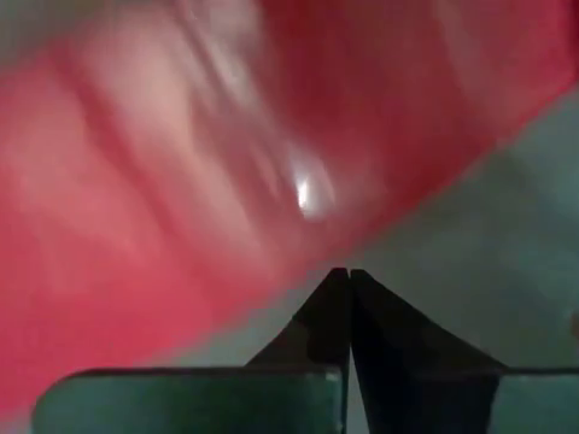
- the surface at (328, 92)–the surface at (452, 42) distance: 58 millimetres.
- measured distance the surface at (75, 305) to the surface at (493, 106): 231 millimetres.
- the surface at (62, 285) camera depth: 204 millimetres.
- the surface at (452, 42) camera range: 165 millimetres.
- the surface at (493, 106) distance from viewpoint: 176 millimetres.
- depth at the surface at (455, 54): 167 millimetres.
